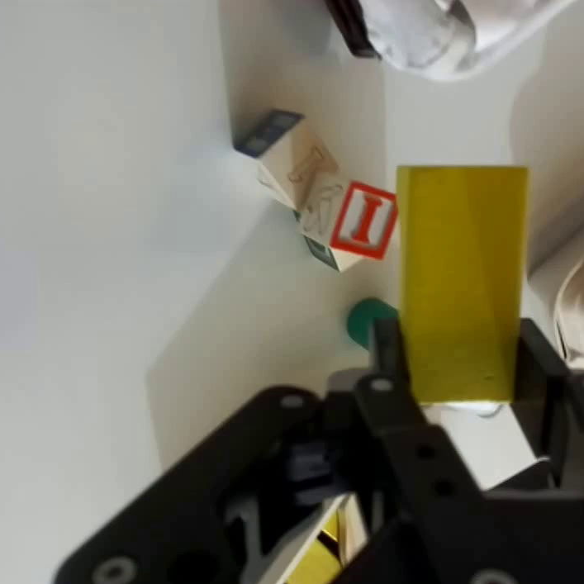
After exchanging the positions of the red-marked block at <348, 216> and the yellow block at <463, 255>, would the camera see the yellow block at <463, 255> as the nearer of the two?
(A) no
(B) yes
(A)
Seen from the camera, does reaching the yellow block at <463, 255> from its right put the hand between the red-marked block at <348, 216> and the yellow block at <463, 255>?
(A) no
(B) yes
(A)
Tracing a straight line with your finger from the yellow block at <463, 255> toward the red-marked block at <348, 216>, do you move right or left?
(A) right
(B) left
(B)
